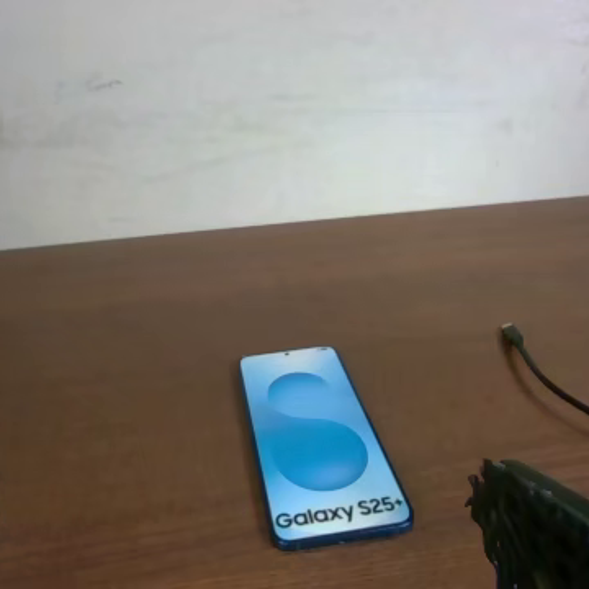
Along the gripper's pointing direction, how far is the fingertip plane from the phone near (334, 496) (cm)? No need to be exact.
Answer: 15 centimeters
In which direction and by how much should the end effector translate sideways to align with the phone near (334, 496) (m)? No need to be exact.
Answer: Right by 0.05 meters
